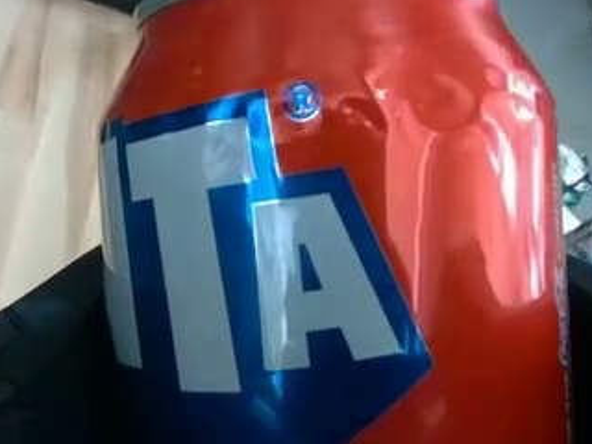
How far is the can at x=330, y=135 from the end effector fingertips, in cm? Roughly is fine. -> 5cm
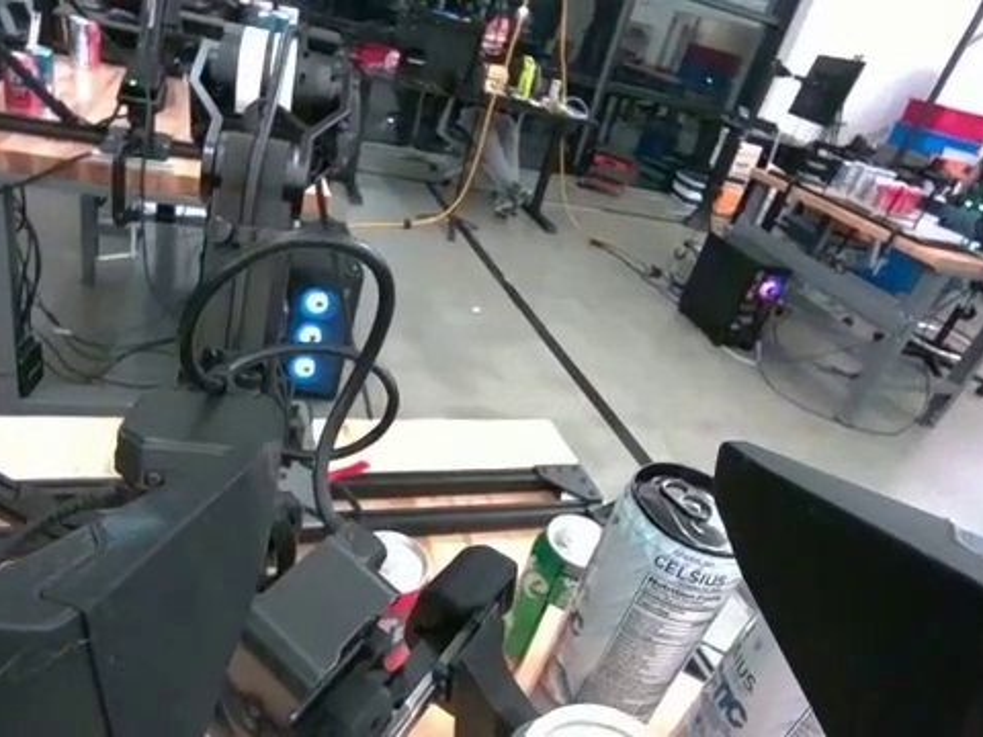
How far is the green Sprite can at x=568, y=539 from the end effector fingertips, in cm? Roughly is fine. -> 42cm
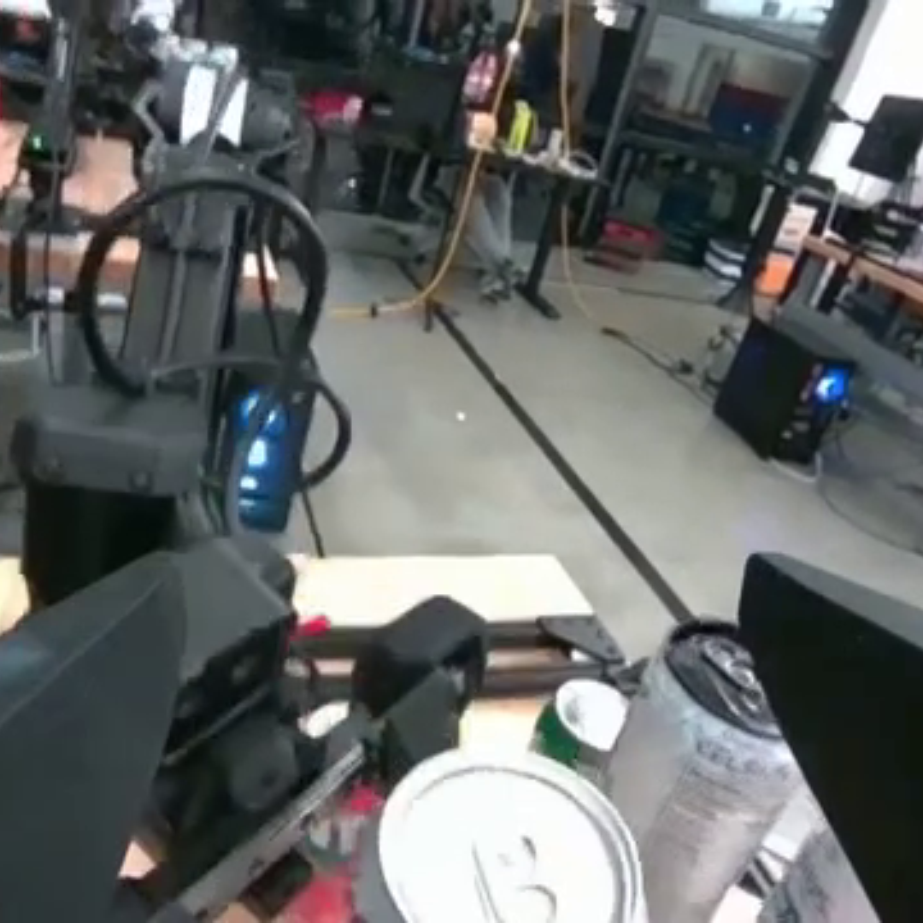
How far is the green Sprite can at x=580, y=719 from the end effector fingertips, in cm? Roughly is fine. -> 41cm
